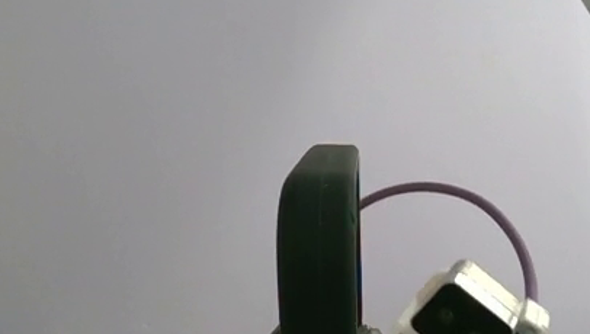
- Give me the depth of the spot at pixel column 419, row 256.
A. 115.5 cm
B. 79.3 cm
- B
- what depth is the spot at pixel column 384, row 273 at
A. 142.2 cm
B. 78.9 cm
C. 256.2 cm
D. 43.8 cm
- B
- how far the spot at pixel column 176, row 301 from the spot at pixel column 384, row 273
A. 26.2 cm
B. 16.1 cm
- A
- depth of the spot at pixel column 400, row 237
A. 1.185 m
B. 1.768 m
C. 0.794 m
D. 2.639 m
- C
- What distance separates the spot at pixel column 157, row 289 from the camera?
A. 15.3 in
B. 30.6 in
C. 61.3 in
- B
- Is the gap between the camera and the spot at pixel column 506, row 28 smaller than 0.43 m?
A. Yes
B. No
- B
